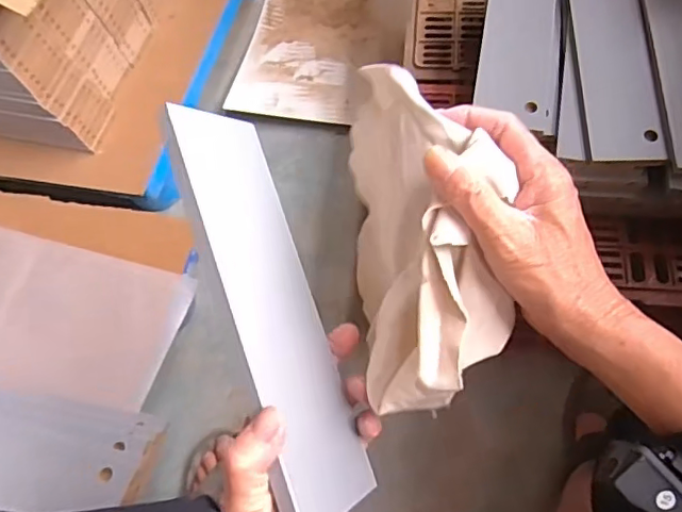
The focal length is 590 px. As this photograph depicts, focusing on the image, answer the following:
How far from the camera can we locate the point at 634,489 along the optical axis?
312mm

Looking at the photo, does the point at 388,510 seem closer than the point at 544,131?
No

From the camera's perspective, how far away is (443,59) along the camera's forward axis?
0.790 metres

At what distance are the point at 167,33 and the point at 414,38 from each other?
0.462 meters

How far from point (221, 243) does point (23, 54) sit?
570mm

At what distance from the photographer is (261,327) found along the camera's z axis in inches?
14.66

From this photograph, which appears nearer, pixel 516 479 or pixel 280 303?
pixel 280 303

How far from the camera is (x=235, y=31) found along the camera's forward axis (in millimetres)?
1126

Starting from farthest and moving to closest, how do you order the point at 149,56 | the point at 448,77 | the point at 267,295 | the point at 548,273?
the point at 149,56, the point at 448,77, the point at 267,295, the point at 548,273

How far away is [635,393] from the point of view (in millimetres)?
315

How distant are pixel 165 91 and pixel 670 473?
0.977 meters

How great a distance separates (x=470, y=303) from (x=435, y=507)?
53.5 cm

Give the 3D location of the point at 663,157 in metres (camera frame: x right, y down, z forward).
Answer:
(0.330, -0.101, 0.563)

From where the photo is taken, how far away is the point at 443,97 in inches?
30.20

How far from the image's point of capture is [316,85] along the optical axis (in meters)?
1.057

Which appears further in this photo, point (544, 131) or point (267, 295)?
point (544, 131)

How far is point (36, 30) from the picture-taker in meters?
0.786

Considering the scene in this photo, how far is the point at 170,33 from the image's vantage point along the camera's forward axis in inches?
40.98

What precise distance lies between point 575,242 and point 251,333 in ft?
0.639

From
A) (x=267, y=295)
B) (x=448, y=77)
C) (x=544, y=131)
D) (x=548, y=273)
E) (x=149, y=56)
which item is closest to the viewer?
(x=548, y=273)

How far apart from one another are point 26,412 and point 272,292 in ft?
1.717

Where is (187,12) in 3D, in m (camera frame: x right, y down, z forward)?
(-0.266, -0.432, 1.067)

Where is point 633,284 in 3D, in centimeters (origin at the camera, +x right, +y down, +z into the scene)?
(33.0, 3.3, 63.3)
